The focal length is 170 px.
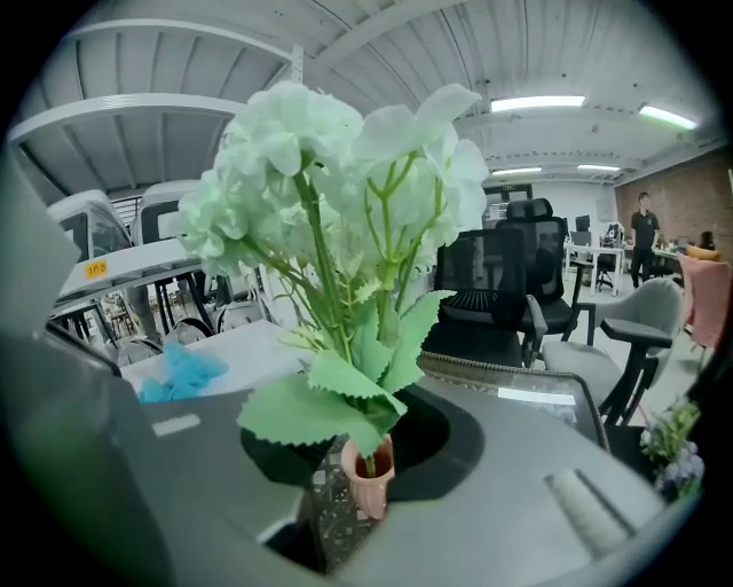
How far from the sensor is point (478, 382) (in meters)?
0.297

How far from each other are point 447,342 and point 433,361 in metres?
0.459

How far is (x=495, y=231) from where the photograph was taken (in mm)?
752

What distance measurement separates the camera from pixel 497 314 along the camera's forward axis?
2.517 ft

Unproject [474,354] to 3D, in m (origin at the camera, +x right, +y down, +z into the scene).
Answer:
(0.453, 0.283, 0.636)

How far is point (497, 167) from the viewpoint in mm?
2930

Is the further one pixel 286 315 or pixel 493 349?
pixel 286 315

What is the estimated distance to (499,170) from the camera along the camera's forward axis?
290.9 centimetres

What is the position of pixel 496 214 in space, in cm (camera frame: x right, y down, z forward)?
(314.7, -178.0, 346.5)

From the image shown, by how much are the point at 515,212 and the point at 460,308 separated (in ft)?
2.925

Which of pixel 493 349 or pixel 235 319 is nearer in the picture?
pixel 493 349

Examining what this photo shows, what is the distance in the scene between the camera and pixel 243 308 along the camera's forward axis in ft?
3.018

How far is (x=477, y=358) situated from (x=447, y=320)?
0.354 m

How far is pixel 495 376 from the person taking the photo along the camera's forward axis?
0.292 m

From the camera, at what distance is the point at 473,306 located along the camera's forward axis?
2.740 feet

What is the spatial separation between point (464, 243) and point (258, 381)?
3.553 feet

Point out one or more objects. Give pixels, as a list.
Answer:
- flowers (343,172)
- pink vase (369,480)

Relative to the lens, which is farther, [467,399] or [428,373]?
[428,373]
